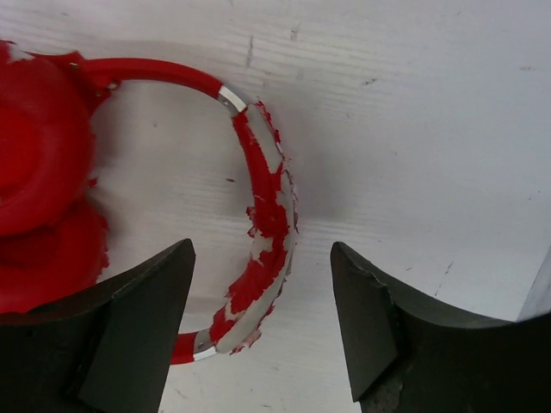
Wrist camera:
If you stretched a string from the worn headband near (269, 215) straight to the point at (362, 69), how long would it be?
Answer: About 8.7 centimetres.
